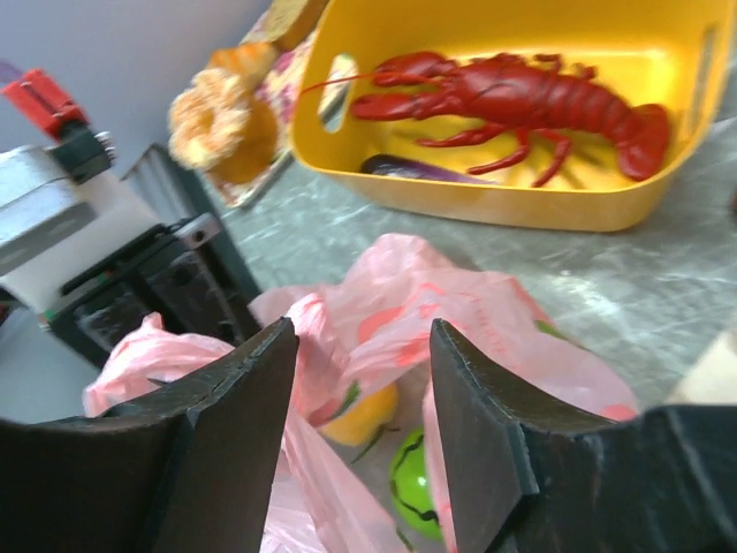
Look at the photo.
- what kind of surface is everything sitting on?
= A grey, mottled tabletop or counter-like surface.
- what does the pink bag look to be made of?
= thin, see-through plastic
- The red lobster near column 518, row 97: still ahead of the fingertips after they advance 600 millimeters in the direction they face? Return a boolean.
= false
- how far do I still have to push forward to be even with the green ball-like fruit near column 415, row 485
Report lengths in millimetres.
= 8
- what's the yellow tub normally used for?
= holding or carrying things
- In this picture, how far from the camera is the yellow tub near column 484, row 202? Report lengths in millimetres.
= 344
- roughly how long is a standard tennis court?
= A standard tennis court is about 23.8 metres long.
